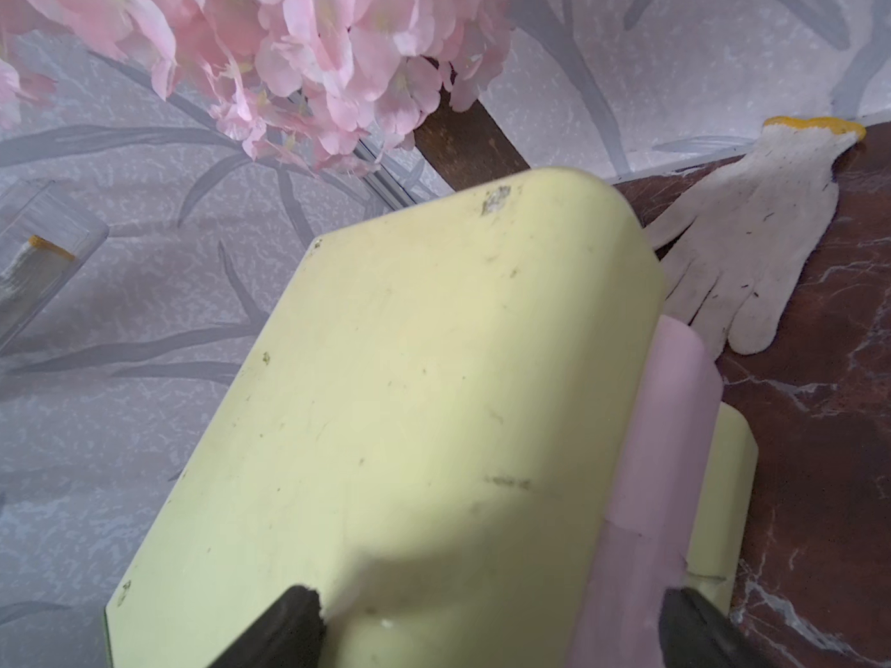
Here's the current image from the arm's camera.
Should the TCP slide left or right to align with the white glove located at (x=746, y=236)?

Right, judging by the image.

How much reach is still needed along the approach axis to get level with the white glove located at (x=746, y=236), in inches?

Roughly 11 in ahead of the tips.

